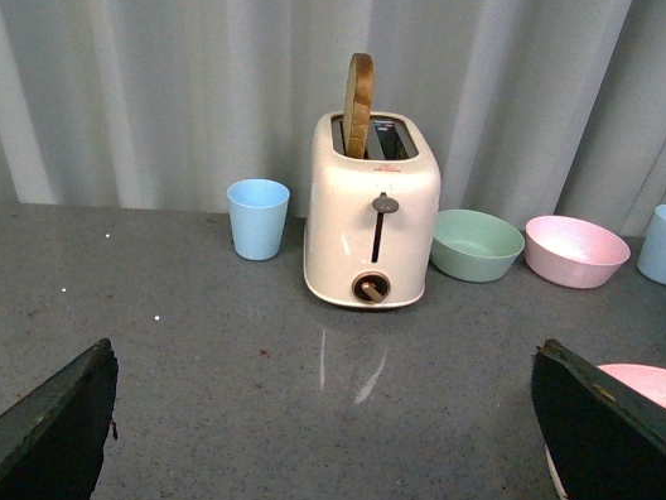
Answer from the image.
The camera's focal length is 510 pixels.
(1) How far left or right of the fingertips is the toaster? Roughly is fine.
Solution: right by 8 cm
(2) How far forward until the jaws are level with the toaster? Roughly is fine.
Solution: 35 cm
